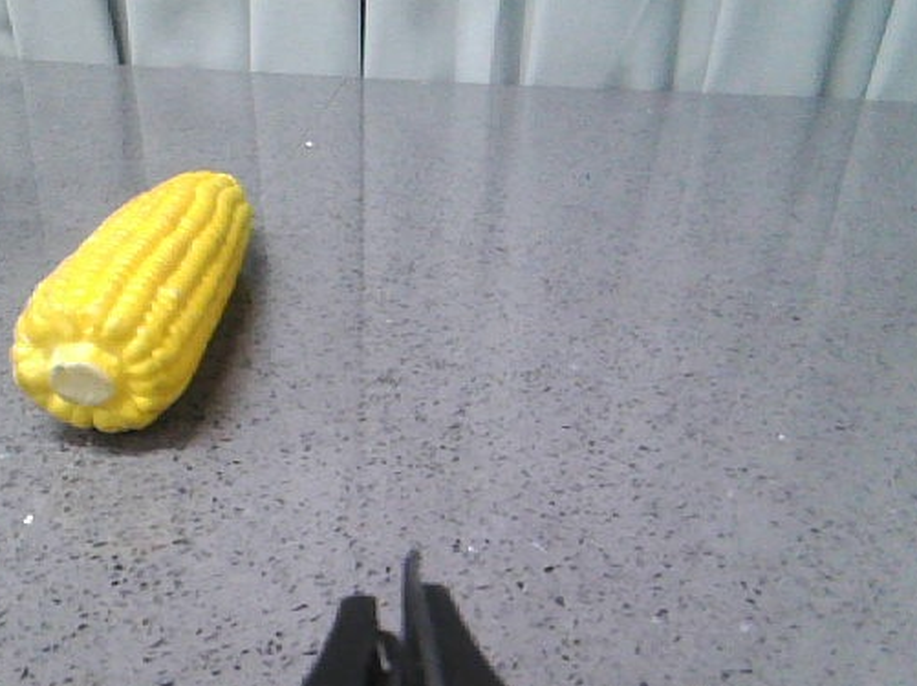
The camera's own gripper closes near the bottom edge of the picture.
Operator: Shift the hand to face the corn: how much over and up or down, in millimetres?
Robot: 72 millimetres left, then 12 millimetres up
Operator: What forward distance along the approach axis separates the fingertips from the corn, in millimetres?
Robot: around 152 millimetres
